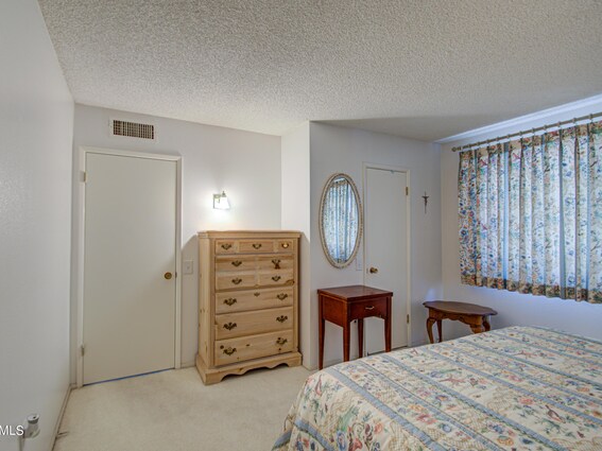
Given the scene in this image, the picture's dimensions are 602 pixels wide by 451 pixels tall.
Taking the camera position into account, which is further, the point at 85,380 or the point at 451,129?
the point at 451,129

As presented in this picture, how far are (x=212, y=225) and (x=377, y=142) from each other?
2077mm

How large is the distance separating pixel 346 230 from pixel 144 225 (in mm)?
2042

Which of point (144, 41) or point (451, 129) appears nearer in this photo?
point (144, 41)

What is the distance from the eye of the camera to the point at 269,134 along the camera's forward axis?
3.59 meters

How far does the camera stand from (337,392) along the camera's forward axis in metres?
1.38

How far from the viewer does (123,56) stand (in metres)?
1.98

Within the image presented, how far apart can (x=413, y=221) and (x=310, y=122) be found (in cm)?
175

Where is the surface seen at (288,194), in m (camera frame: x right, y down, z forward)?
(-0.15, -0.35, 3.53)

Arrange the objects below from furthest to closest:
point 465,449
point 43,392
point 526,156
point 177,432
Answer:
1. point 526,156
2. point 177,432
3. point 43,392
4. point 465,449

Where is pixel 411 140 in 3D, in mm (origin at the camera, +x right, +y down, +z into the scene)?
(1343, -1040, 3874)

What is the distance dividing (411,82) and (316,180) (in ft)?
4.02

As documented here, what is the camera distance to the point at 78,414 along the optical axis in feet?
7.32

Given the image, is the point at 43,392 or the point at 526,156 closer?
the point at 43,392

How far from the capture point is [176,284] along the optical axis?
3.06 meters

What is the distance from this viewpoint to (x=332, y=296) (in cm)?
296

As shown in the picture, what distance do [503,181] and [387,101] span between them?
161 cm

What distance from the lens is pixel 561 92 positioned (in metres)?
2.60

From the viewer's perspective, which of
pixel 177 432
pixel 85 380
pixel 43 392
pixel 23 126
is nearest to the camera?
pixel 23 126

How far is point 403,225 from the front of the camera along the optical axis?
381 cm

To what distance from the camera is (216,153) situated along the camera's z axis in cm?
329

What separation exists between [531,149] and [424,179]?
1.10 m

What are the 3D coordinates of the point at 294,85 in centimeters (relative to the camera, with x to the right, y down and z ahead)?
(-5, -108, 240)
